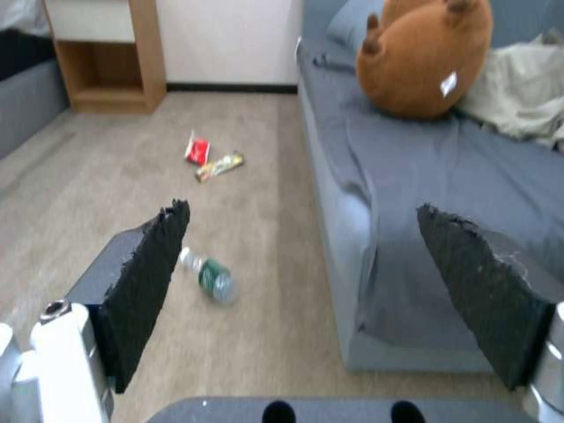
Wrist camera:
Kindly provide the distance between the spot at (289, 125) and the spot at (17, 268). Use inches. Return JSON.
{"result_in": 45.5}
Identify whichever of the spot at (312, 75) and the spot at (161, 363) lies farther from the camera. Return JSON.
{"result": "spot at (312, 75)"}
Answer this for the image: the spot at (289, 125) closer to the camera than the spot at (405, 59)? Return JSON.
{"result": false}
